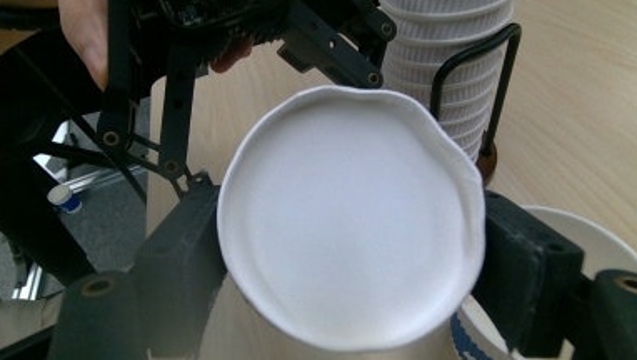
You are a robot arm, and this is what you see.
Q1. Say whether the spot at pixel [497, 39] sits closer to the lens than the spot at pixel [77, 202] does. Yes or no?
A1. yes

Q2. Give me the depth of the spot at pixel [447, 340].
A2. about 23.0 centimetres

Q3. Distance of the spot at pixel [339, 180] from the lens?
A3. about 8.4 centimetres

Q4. Say whether the spot at pixel [504, 140] sits closer to the lens than the spot at pixel [561, 260] does. Yes or no?
A4. no

Q5. does the spot at pixel [237, 312] sit further than 50 centimetres away from the lens
Yes or no?
A5. no

